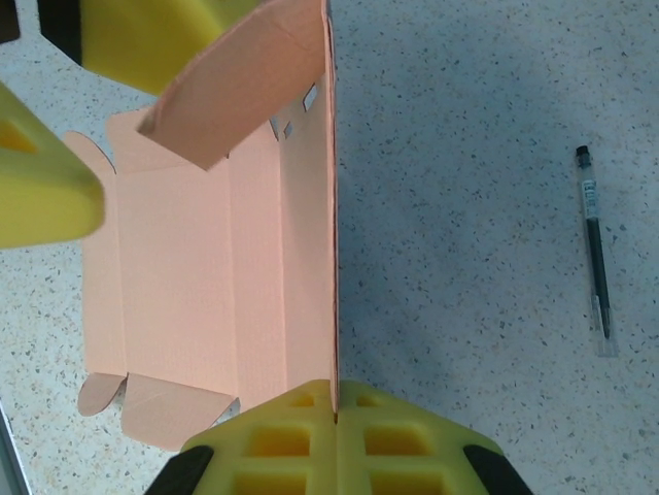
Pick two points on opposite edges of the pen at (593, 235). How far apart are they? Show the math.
True size ~ 13.1 cm
Endpoints: (583, 145), (606, 338)
Size in the image = sqrt((606 - 583)**2 + (338 - 145)**2) = 194 px
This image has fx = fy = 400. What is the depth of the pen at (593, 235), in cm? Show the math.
Distance from the camera = focal length * true size / size in the image = 400 * 13.1 / 194 = 27.0 cm
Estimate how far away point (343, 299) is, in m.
0.286
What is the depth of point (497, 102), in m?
0.301
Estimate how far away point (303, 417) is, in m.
0.073
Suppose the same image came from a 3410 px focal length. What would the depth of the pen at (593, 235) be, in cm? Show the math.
Distance from the camera = focal length * true size / size in the image = 3410 * 13.1 / 194 = 230.3 cm
